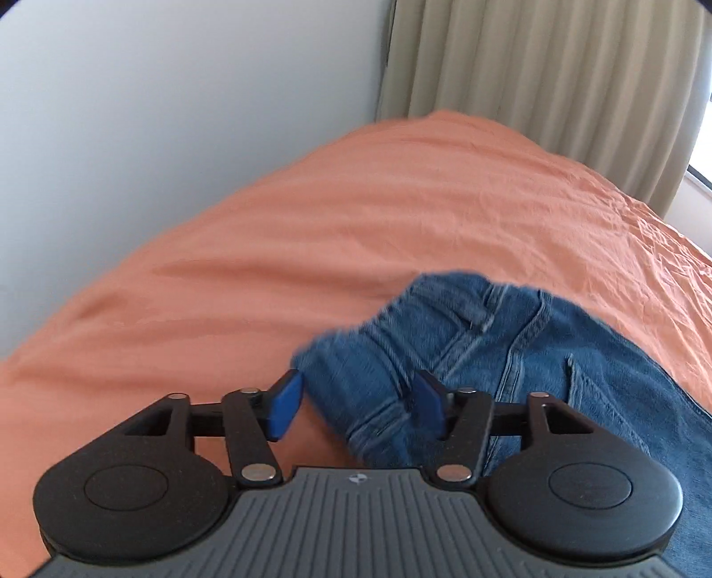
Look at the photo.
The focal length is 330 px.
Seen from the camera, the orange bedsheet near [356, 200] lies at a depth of 295 mm.
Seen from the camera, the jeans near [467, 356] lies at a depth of 171 mm.
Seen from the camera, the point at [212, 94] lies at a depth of 639 mm.
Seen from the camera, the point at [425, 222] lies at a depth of 291 mm.
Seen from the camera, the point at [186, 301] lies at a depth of 195 mm.
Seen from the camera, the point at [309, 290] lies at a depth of 219 mm.
